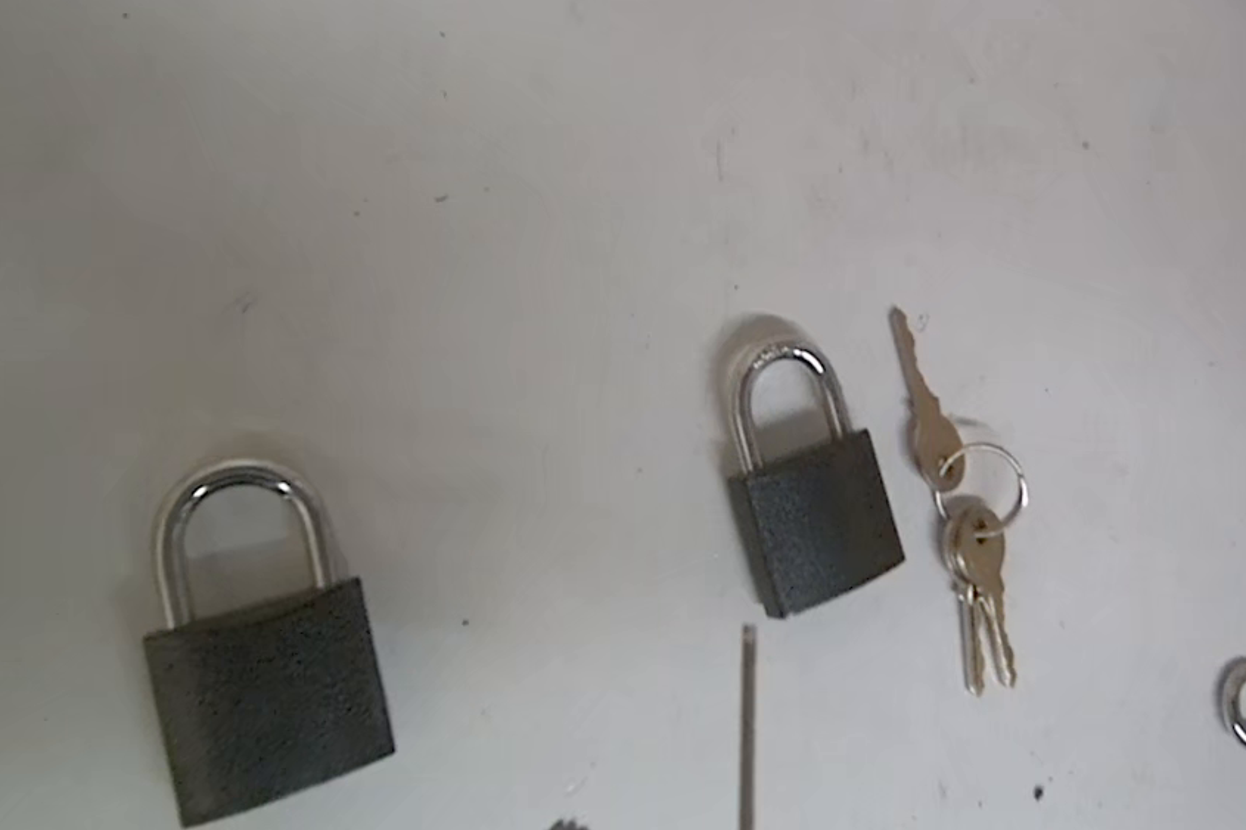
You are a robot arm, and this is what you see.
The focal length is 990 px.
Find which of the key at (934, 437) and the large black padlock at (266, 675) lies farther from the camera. key
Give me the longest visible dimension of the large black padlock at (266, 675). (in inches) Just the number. 2.0
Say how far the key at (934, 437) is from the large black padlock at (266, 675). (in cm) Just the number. 14.1
